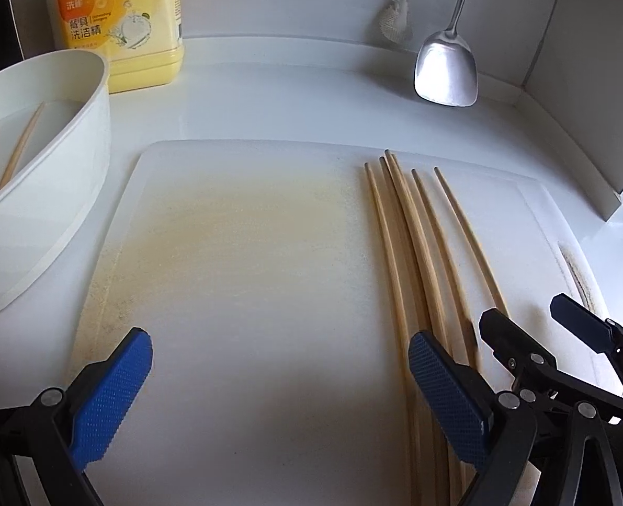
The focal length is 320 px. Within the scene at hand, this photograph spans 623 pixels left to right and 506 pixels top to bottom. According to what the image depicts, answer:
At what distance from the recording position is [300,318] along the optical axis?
0.512ft

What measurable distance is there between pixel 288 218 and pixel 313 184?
3.6 cm

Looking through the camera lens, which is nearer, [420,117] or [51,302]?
[51,302]

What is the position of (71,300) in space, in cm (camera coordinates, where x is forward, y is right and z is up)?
(14.7, -13.8, -2.9)

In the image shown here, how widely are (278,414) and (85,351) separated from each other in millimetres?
100

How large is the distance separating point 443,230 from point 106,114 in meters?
0.24

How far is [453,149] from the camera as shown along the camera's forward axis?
295 mm

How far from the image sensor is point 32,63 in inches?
7.46

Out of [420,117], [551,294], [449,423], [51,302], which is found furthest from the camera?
[420,117]

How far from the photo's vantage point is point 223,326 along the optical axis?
0.484 ft

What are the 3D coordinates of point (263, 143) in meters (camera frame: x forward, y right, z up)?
(0.233, -0.036, 0.084)

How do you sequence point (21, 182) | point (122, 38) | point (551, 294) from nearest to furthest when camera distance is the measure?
1. point (21, 182)
2. point (551, 294)
3. point (122, 38)

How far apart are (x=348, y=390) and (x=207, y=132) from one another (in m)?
0.23

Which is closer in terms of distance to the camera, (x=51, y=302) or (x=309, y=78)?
(x=51, y=302)

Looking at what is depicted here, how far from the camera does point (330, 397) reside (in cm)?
13.5

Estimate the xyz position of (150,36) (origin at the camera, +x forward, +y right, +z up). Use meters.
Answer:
(0.244, -0.161, 0.223)

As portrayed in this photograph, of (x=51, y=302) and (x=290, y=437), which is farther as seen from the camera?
(x=51, y=302)

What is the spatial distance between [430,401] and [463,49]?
397 millimetres

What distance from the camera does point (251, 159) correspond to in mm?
221

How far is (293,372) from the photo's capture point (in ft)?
0.46

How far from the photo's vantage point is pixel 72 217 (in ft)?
0.51

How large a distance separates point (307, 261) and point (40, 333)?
0.538 feet

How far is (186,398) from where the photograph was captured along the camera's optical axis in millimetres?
125
